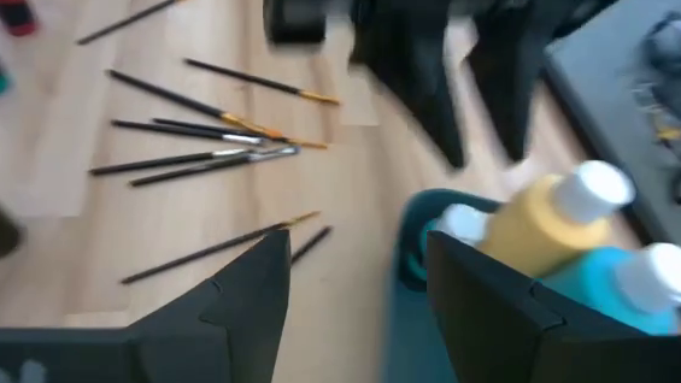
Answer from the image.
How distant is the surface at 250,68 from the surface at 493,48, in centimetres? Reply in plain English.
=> The vector from the surface at 493,48 to the surface at 250,68 has a length of 30.4 centimetres.
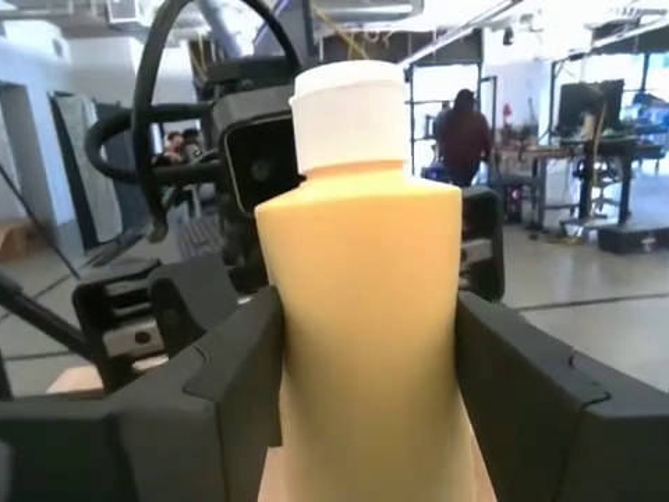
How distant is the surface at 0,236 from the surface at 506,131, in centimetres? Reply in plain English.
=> The vector from the surface at 506,131 to the surface at 0,236 has a length of 561.7 centimetres.
